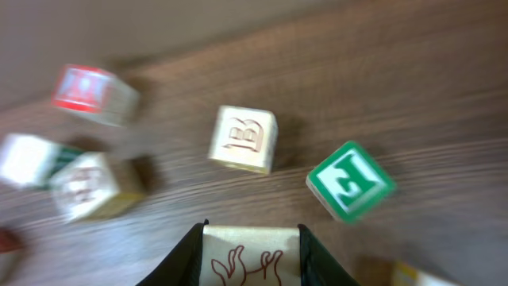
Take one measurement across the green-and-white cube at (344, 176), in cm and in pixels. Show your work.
Physical span ≈ 3.1 cm
Opposite edges: (328, 156), (370, 208)
Span in pixels = √((370 − 328)² + (208 − 156)²) = 67 px
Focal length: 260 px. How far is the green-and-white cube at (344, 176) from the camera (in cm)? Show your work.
Distance = focal length × physical span / span in pixels = 260 × 3.1 / 67 = 12.0 cm
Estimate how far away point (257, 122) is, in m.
0.14
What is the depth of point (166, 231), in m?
0.17
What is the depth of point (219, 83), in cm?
18.7
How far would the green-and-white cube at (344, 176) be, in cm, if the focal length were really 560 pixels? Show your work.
Distance = focal length × physical span / span in pixels = 560 × 3.1 / 67 = 25.9 cm
